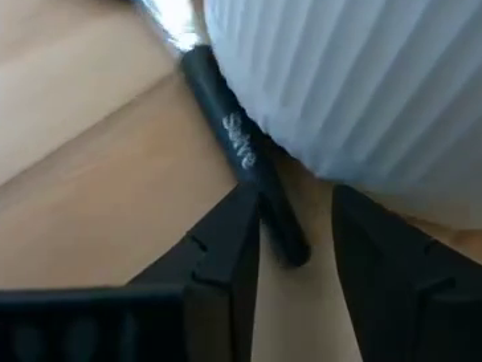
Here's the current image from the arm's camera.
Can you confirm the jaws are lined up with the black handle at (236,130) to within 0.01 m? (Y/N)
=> N
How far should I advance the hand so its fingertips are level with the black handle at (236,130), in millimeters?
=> 20
